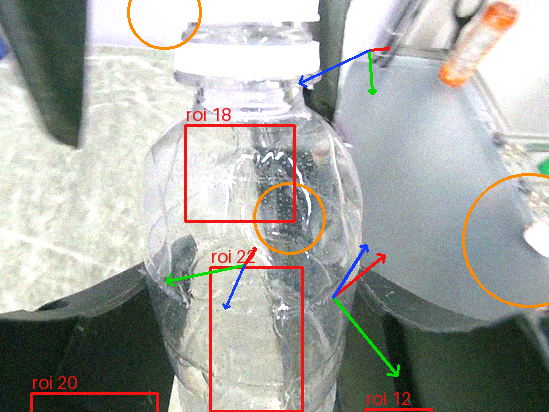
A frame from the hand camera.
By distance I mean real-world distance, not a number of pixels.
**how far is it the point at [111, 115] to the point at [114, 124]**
approximately 2.2cm

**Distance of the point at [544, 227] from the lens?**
approximately 59.9cm

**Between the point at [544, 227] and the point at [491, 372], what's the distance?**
approximately 72.6cm

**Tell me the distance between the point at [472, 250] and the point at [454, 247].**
approximately 3.5cm

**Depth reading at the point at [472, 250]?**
approximately 57.2cm

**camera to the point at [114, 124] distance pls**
approximately 56.3cm

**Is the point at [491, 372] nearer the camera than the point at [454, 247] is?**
yes

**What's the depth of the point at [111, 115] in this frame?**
approximately 57.1cm

